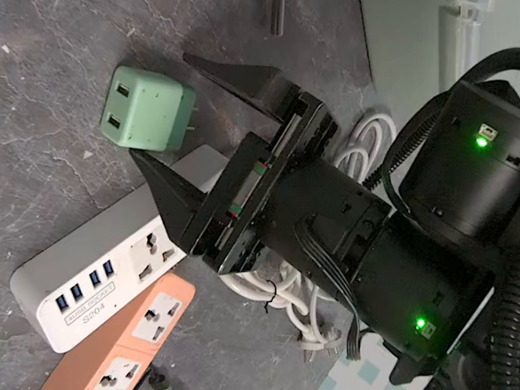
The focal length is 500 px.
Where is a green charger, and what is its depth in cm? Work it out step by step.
Pixel: (150, 103)
Edge pixels: (106, 100), (187, 124)
Size in the image = sqrt((187 - 106)^2 + (124 - 100)^2) = 84 px
True size ≈ 5.1 cm
Distance = focal length * true size / size in the image = 500 * 5.1 / 84 = 30.4 cm
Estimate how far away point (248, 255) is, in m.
0.279
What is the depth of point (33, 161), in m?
0.275
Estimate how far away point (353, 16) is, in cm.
46.3
